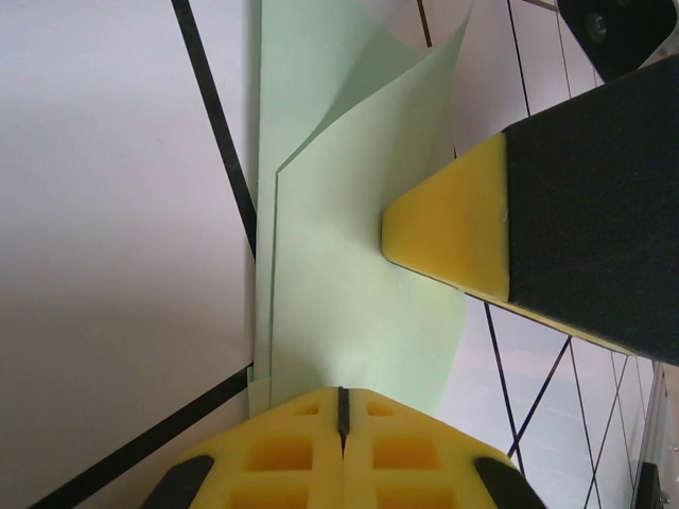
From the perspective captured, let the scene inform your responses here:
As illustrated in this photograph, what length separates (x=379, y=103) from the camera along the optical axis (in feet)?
0.418

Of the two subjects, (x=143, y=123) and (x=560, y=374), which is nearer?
(x=143, y=123)

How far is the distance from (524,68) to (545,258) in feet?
0.644

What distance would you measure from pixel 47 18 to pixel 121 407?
63 millimetres

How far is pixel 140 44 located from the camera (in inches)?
2.96

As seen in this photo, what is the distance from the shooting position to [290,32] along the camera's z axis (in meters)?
0.102

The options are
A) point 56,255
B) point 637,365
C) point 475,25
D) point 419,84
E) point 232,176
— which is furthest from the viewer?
point 637,365

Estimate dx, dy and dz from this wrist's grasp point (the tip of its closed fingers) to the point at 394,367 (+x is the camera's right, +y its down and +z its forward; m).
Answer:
(0.015, -0.002, 0.030)

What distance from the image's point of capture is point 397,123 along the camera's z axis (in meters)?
0.134

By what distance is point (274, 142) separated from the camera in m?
0.096

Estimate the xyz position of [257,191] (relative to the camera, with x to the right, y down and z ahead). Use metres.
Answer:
(-0.018, -0.014, 0.092)

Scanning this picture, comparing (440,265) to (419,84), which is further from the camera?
(419,84)

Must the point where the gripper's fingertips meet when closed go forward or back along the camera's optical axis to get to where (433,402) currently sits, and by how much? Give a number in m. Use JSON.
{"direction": "forward", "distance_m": 0.043}

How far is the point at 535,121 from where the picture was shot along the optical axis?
0.082 meters

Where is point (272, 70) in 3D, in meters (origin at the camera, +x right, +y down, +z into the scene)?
(-0.015, -0.043, 0.097)

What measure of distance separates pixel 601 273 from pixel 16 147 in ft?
0.312

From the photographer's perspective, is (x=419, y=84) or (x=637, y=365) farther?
(x=637, y=365)

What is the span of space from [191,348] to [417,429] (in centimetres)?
4.3

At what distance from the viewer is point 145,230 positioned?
0.242 feet

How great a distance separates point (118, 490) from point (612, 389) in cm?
37.7

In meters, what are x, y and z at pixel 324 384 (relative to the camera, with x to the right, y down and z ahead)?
(-0.003, 0.031, 0.103)

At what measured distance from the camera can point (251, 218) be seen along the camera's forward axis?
0.297 feet

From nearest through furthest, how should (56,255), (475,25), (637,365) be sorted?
(56,255)
(475,25)
(637,365)

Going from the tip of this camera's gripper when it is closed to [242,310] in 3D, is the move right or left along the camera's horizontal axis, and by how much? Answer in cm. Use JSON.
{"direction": "left", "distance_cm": 2.1}

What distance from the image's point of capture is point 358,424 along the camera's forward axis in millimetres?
74

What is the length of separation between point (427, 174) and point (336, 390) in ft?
0.283

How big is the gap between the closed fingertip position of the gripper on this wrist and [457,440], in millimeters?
31
